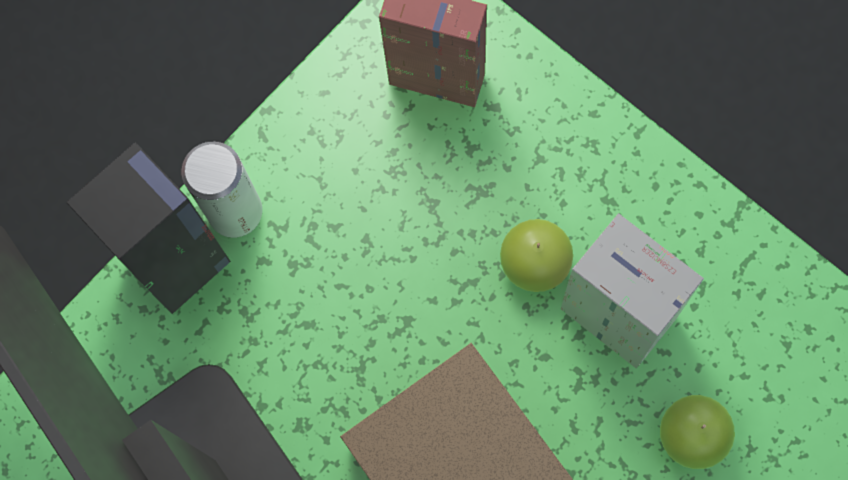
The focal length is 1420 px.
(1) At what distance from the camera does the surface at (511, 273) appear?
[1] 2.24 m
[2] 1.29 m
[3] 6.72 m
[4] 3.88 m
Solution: 2
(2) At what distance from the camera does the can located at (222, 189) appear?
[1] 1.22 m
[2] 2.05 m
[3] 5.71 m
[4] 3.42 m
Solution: 1
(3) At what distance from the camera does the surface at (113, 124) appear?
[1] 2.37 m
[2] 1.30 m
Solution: 1
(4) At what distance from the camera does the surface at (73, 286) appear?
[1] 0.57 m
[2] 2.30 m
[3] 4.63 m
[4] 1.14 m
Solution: 2
